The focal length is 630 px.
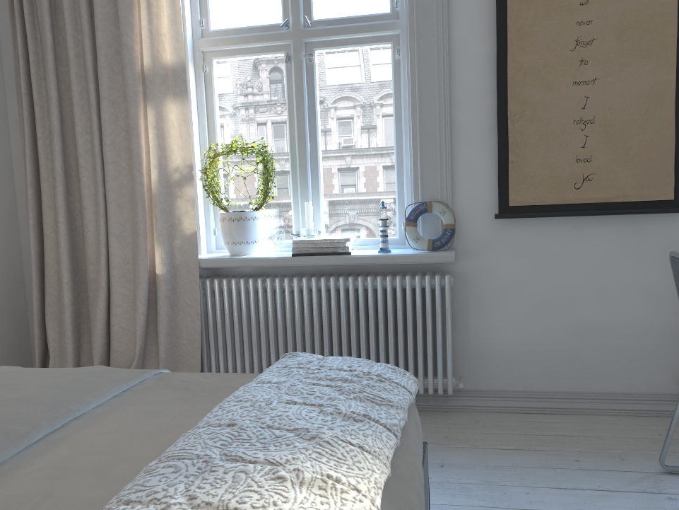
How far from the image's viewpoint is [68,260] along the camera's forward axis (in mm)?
2917

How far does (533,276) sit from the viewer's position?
2819 mm

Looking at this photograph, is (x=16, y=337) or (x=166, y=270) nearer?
(x=166, y=270)

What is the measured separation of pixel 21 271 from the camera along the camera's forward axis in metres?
3.33

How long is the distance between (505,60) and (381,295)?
3.78 ft

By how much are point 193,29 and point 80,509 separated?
8.61ft

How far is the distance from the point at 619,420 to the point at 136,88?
258 centimetres

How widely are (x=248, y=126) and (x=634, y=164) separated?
1.79 metres

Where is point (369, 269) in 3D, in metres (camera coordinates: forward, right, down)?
(2.96, 0.14, 0.07)

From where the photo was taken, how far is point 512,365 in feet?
9.44

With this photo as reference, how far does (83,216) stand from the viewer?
2941 millimetres

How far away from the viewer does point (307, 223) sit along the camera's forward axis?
2932 mm

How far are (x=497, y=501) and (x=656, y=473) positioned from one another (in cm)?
62

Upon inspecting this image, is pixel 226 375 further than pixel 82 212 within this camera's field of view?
No

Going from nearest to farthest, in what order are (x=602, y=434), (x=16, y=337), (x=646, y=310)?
(x=602, y=434)
(x=646, y=310)
(x=16, y=337)

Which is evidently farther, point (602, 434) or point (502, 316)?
point (502, 316)

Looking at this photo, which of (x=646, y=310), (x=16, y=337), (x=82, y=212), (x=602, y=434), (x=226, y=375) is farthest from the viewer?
(x=16, y=337)

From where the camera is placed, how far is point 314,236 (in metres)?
2.92

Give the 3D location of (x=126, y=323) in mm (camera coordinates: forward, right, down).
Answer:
(2936, -996, 321)

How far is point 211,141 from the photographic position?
3.16m

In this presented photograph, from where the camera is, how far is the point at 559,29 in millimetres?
2654

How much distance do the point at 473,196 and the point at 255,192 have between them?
108 centimetres

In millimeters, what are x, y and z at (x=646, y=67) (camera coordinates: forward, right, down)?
(2603, 1274, -776)
